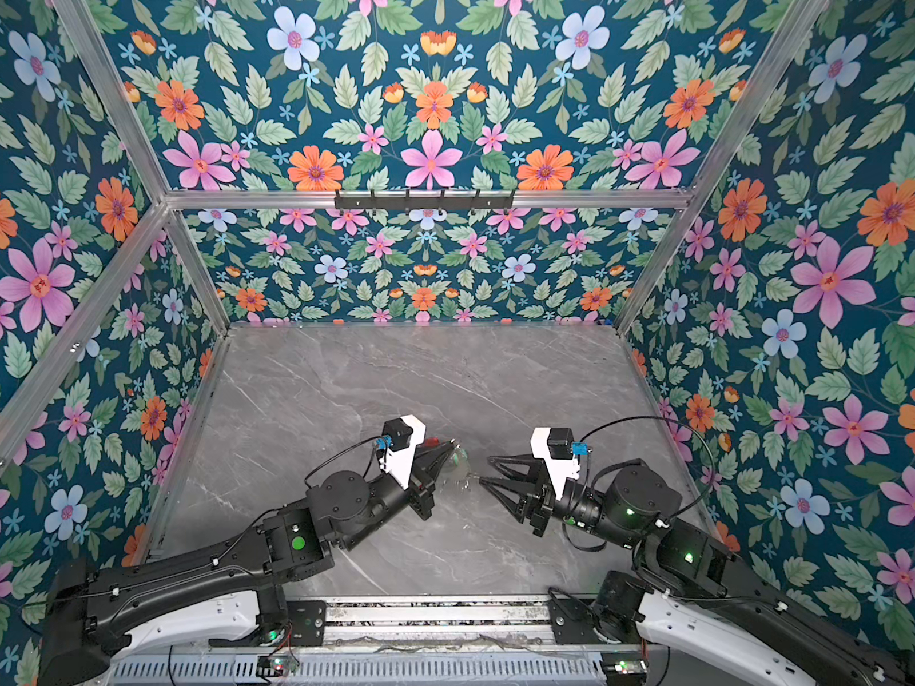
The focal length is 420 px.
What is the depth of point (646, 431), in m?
1.012
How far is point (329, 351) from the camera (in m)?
1.174
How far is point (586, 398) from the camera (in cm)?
107.7
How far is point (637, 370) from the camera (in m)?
1.193
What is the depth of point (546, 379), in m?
1.112
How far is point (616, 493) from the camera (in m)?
0.481
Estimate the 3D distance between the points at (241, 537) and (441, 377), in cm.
70.4
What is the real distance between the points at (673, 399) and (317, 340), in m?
0.952
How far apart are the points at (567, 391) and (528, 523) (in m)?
0.380
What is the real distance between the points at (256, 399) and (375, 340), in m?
0.359
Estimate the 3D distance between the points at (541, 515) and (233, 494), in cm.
67.4
